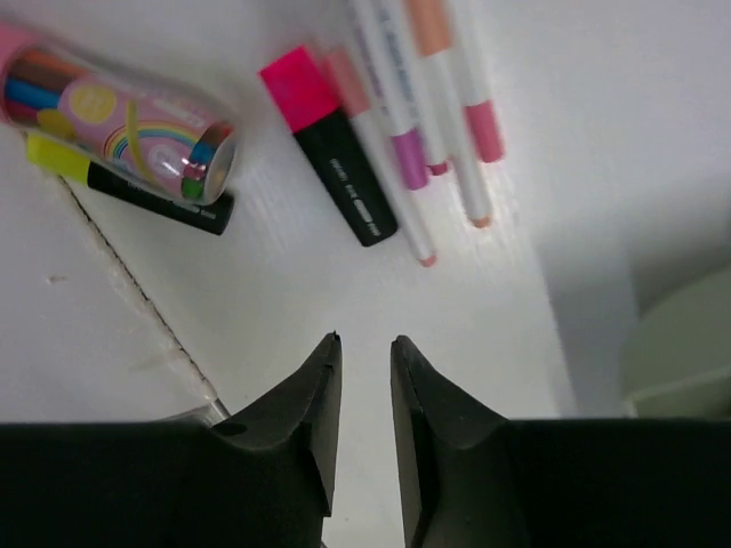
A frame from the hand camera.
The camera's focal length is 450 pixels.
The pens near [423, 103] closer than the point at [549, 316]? Yes.
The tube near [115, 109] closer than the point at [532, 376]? Yes.
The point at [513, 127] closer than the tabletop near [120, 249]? Yes.
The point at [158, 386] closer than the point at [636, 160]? No.
